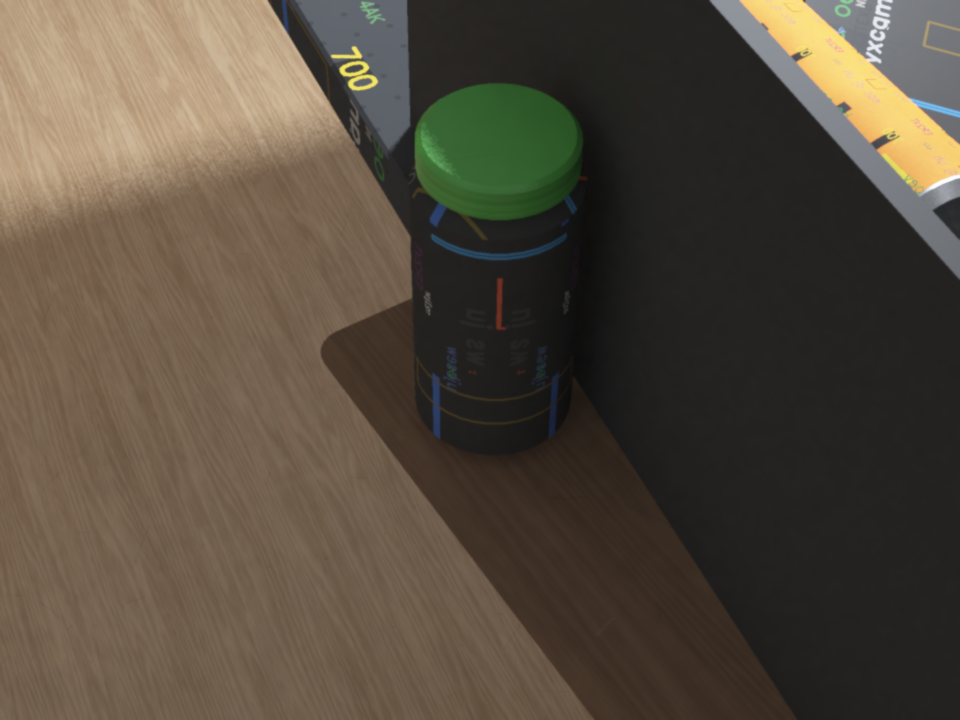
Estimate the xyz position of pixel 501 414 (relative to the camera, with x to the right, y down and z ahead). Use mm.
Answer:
(8, 20, 620)

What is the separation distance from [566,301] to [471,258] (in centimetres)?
4.7

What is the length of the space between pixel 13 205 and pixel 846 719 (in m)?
1.672

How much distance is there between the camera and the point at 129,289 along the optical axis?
1.943 m

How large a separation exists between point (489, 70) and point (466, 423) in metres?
0.138

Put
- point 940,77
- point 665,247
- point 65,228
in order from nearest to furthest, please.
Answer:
1. point 665,247
2. point 940,77
3. point 65,228

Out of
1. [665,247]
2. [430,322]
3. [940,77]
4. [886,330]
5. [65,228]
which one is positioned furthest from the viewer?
[65,228]

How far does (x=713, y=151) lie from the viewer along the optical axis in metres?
0.498

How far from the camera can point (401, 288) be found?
1948 millimetres

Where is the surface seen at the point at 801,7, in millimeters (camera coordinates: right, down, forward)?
(113, -124, 599)

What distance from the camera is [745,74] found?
1.529ft

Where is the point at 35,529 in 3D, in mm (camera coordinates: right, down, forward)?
(-449, 171, 1716)

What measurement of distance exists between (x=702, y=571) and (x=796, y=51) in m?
0.185

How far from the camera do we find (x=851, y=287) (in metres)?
0.448

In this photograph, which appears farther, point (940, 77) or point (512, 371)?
point (940, 77)

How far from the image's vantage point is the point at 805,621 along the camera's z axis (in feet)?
1.771

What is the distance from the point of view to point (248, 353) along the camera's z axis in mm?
1878

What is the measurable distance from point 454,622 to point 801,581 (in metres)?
1.135

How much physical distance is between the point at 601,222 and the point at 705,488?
0.326 ft

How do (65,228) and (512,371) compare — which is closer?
(512,371)

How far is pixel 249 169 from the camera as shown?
6.829 feet

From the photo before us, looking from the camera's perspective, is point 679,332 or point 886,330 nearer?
point 886,330

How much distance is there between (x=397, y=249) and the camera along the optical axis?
78.36 inches
